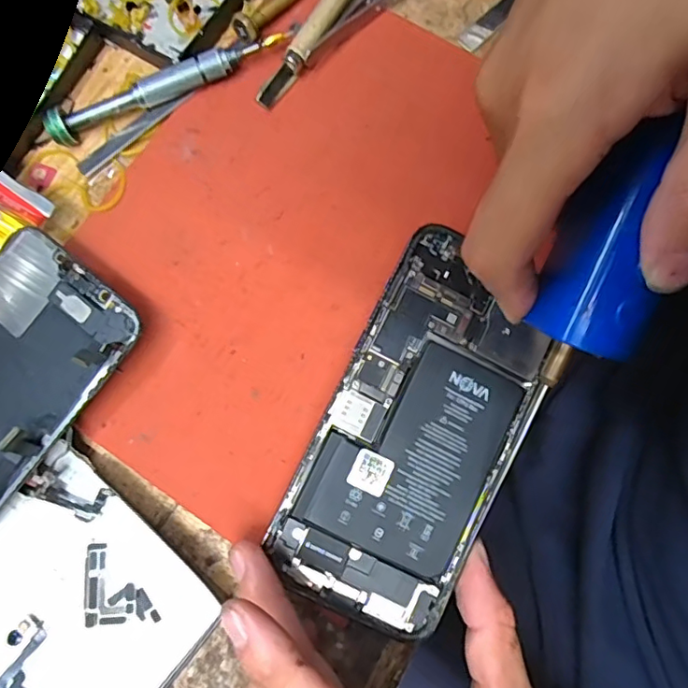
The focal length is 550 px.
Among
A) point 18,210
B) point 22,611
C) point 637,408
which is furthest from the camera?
point 637,408

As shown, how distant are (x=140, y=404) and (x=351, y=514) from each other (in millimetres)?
105

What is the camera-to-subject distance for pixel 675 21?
0.127 metres

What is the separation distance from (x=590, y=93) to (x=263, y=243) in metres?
0.156

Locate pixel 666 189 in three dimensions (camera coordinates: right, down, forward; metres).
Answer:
(0.090, -0.043, 0.154)

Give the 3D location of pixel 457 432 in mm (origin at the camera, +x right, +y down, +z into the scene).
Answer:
(47, 37, 229)

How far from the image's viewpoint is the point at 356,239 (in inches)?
10.11

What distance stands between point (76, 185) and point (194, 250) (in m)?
0.071

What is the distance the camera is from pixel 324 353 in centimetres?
24.6

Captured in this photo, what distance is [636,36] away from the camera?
0.130 metres

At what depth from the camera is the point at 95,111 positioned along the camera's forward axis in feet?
0.863

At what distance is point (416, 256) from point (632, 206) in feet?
0.285

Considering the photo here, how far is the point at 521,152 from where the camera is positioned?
0.151m

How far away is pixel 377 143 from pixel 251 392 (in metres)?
0.133

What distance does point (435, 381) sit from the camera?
23.1 cm

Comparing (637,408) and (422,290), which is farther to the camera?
(637,408)

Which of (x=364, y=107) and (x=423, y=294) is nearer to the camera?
(x=423, y=294)

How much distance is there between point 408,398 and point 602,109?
5.04 inches

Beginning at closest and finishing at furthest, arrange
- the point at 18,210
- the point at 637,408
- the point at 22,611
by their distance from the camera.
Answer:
the point at 22,611 → the point at 18,210 → the point at 637,408

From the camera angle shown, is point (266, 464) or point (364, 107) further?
point (364, 107)

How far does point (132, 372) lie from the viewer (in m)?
0.246

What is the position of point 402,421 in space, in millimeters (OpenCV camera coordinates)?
(24, 32, 228)

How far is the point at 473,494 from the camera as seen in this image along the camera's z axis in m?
0.228
